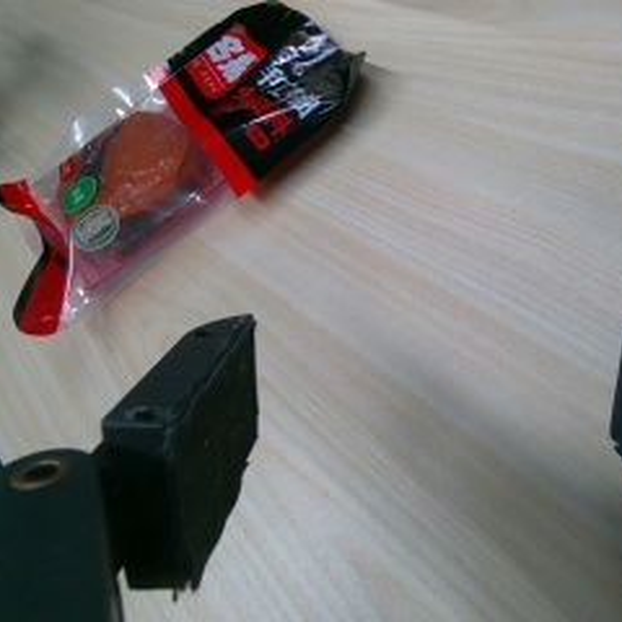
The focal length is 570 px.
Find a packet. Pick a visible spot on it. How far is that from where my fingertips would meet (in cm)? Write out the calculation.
Where the fingertips would meet: at (424, 343), depth ≈ 11.2 cm
Packet: at (195, 133), depth ≈ 21.3 cm
Forward = object depth − fingertip depth = 21.3 − 11.2 = 10.1 cm
Right of the fingertips ≈ -7.9 cm
Down from the fingertips ≈ -7.4 cm
Distance = √(forward² + right² + down²) = √(10.1² + (-7.9)² + (-7.4)²) = 14.8 cm
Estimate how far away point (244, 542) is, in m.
0.14
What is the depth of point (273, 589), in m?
0.14
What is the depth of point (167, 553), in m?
0.07
